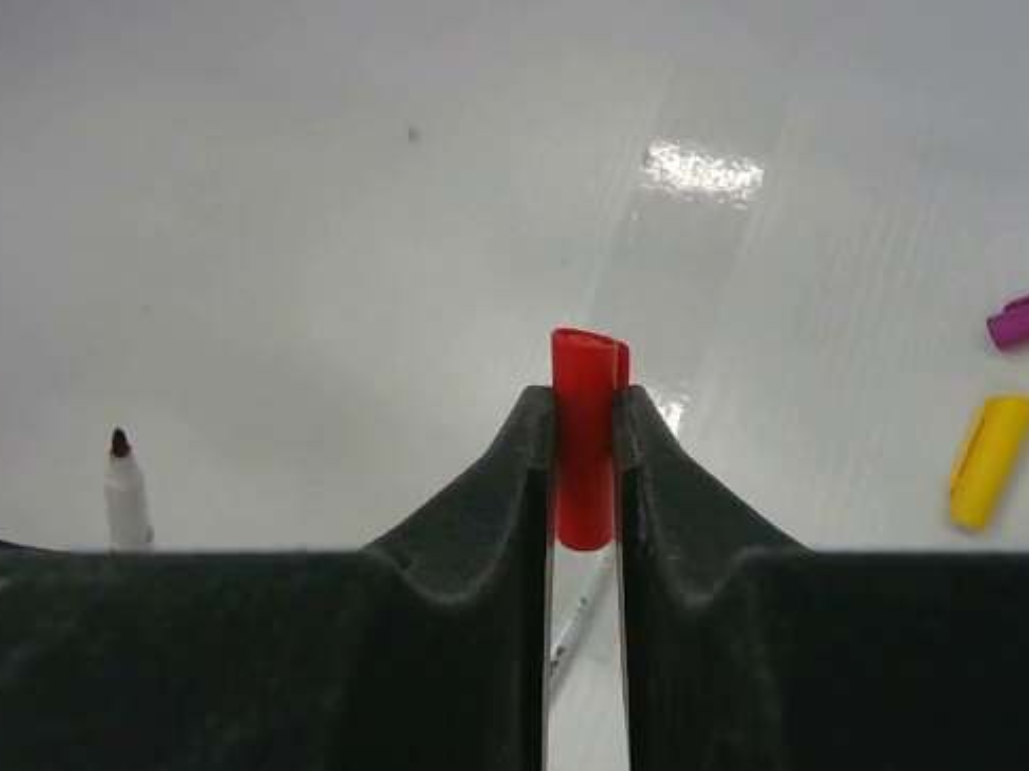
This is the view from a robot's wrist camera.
Query: In a depth map where nearer surfaces are rendered brighter, which of the yellow cap at (1004, 422) or the red cap at (589, 359) would appear darker?
Options: the red cap | the yellow cap
Result: the yellow cap
Query: Someone ordered these by distance from the lens, farthest first: the red cap at (589, 359), then the yellow cap at (1004, 422). Is that wrong or correct?
Options: wrong | correct
Result: wrong
Query: After a vertical flip of this frame, where would the yellow cap at (1004, 422) appear: right or left?
Options: right | left
Result: right
